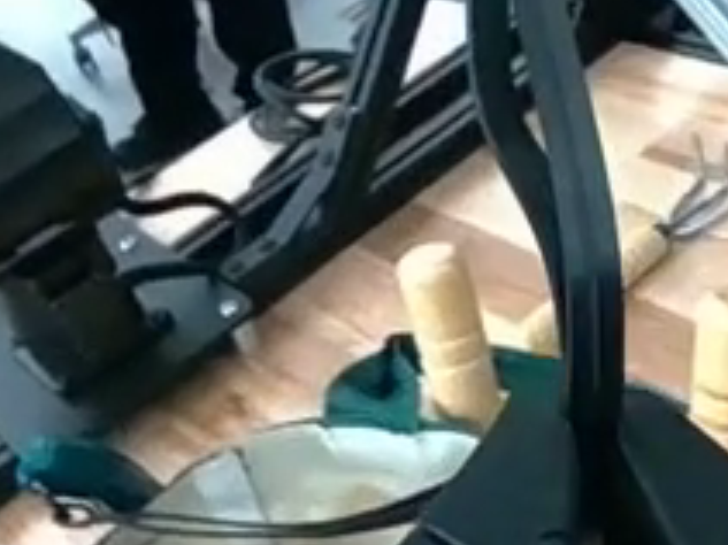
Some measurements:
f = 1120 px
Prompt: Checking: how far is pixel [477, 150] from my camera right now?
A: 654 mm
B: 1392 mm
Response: A

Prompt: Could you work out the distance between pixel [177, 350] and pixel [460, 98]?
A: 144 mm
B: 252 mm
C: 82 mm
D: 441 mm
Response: B

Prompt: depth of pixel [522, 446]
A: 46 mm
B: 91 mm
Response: B

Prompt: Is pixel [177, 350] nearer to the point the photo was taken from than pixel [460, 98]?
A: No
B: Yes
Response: B

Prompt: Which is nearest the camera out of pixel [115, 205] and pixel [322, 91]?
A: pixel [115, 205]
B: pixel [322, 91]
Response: A

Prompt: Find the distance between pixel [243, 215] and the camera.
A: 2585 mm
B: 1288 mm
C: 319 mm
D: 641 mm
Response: D

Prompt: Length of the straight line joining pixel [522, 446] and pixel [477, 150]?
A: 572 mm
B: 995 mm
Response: A

